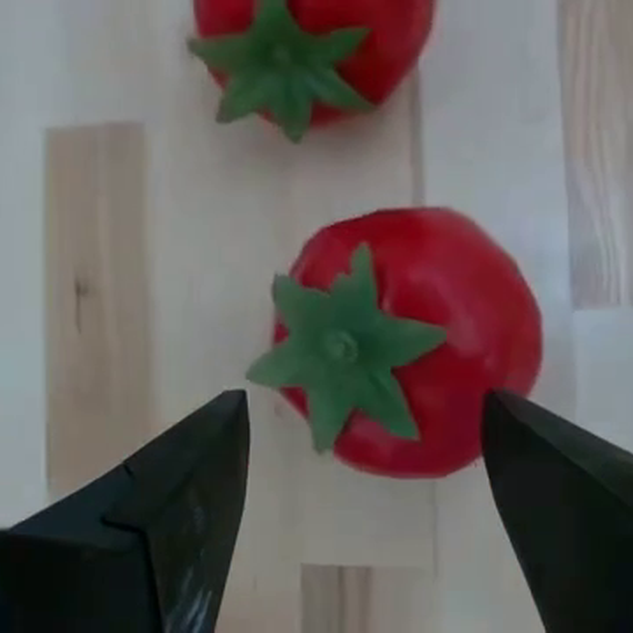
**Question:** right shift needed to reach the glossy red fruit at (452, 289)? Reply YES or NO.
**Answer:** YES

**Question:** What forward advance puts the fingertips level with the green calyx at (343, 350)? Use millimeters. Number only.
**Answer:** 20

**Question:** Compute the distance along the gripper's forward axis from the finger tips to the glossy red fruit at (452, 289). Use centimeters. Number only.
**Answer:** 2.3

